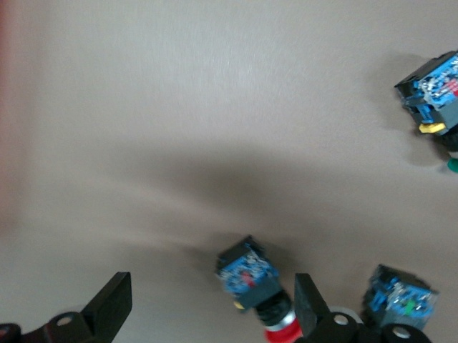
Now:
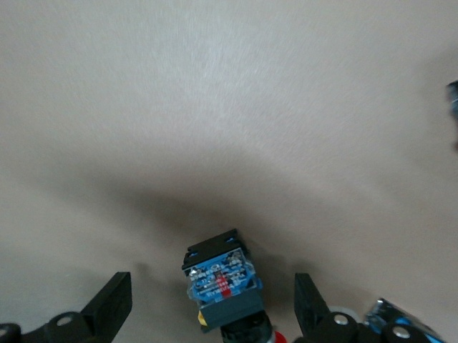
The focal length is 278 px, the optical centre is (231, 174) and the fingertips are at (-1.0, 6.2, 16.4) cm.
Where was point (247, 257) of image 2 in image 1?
[260, 256]
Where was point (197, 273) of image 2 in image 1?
[227, 274]
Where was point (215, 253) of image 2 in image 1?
[236, 256]
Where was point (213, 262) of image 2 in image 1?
[236, 264]
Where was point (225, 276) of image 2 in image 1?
[248, 273]
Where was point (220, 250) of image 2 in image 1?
[240, 254]
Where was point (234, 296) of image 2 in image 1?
[257, 286]
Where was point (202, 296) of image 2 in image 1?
[234, 289]
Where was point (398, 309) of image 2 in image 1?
[396, 272]
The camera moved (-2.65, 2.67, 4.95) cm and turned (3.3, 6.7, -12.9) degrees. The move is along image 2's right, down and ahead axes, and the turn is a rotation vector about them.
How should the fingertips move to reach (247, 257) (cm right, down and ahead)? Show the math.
Same point in image 1: (260, 256)
Lens distortion: small
Without the rotation = (260, 256) rotated by (-3.3, -6.7, 12.9) degrees = (207, 274)
Shift in x = 207 - 247 = -40 px
Pixels from centre = 207 - 231 = -24 px
Depth = (focal length * move right - pixels from centre * move ahead) / shift = (278 * (-2.65) - (-24) * 4.95) / (-40) = (-736.7 - (-118.8)) / (-40) = -617.9 / (-40) = 15.4 cm
Right of the camera = (x - centre x) * depth / focal length = (247 - 231) * 15.4 / 278 = 0.9 cm
Down from the camera = (y - centre y) * depth / focal length = (257 - 174) * 15.4 / 278 = 4.6 cm
Offset = (right, down, depth) - fingertips = (0.9, 4.6, 15.4) - (-1.0, 6.2, 16.4) = (1.9, -1.6, -1.0) cm
Would the fingertips close on that exact spot? maybe
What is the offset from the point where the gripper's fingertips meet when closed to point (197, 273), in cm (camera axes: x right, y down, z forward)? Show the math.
Same point in image 1: (227, 274)
Lens distortion: small
Without the rotation = (227, 274) rotated by (-3.3, -6.7, 12.9) degrees = (169, 287)
Shift in x = 169 - 197 = -28 px
Pixels from centre = 169 - 231 = -62 px
Depth = (focal length * move right - pixels from centre * move ahead) / shift = (278 * (-2.65) - (-62) * 4.95) / (-28) = (-736.7 - (-306.9)) / (-28) = -429.8 / (-28) = 15.3 cm
Right of the camera = (x - centre x) * depth / focal length = (197 - 231) * 15.3 / 278 = -1.9 cm
Down from the camera = (y - centre y) * depth / focal length = (273 - 174) * 15.3 / 278 = 5.4 cm
Offset = (right, down, depth) - fingertips = (-1.9, 5.4, 15.3) - (-1.0, 6.2, 16.4) = (-0.9, -0.8, -1.1) cm
Would the fingertips close on that exact spot? yes
